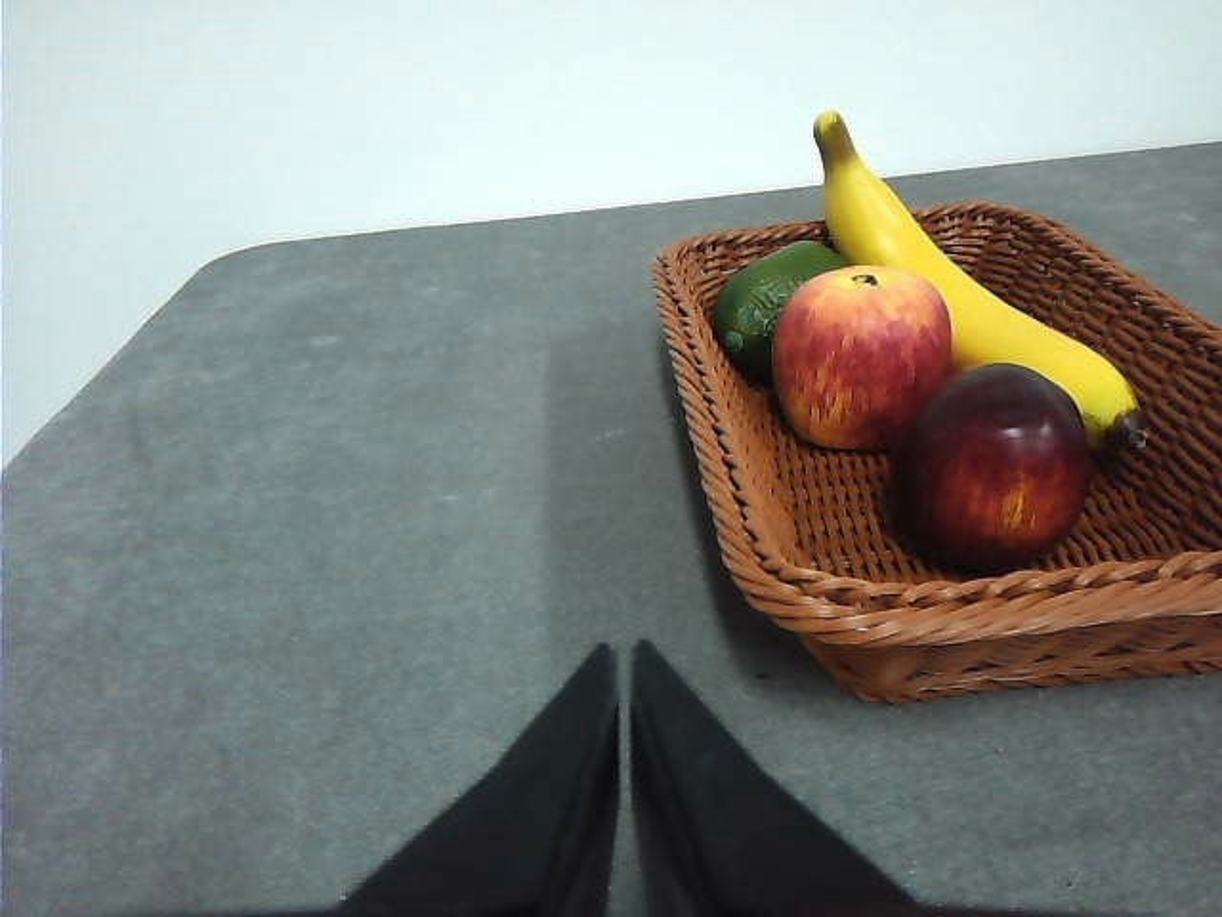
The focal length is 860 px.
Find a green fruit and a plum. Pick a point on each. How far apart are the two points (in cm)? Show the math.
Green fruit: at (768, 295), depth ≈ 38.7 cm
Plum: at (993, 465), depth ≈ 26.4 cm
Gap across the image ≈ 8.9 cm
Depth gap = 38.7 - 26.4 = 12.3 cm
Straight-line distance = √(gap across the image² + depth gap²) = √(8.9² + 12.3²) = 15.2 cm
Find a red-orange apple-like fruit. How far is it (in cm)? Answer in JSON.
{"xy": [860, 352], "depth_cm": 32.2}
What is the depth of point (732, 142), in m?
0.698
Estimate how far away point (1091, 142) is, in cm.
72.4
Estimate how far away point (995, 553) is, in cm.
27.5
